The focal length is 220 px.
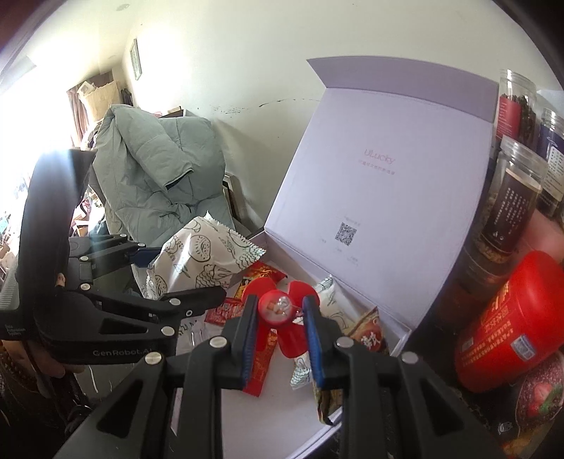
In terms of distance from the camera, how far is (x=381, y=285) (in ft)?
0.62

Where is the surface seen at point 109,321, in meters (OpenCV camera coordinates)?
(-0.087, 0.039, 0.080)

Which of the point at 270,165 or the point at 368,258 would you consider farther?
the point at 270,165

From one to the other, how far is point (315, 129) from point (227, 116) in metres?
0.52

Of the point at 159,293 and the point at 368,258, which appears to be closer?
the point at 159,293

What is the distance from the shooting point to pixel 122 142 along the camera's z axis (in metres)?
0.53

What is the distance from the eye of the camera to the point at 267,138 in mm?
553

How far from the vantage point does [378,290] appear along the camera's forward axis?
19.1 centimetres

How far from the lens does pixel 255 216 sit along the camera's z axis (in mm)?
855

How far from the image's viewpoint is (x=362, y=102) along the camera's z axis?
0.677 ft

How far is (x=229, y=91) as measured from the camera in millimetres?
547

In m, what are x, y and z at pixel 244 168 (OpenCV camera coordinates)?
(-0.127, -0.268, 0.725)

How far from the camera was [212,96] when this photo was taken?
2.053ft

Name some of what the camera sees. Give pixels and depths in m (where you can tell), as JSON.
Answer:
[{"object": "red canister", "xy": [508, 328]}, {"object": "gold-brown packet", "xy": [370, 332], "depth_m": 0.147}, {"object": "small red fan", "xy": [277, 309], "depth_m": 0.106}]

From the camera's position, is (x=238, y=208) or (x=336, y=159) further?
(x=238, y=208)

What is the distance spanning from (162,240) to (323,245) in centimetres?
57.9

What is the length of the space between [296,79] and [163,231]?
0.58m

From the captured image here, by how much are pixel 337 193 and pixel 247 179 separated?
580 mm
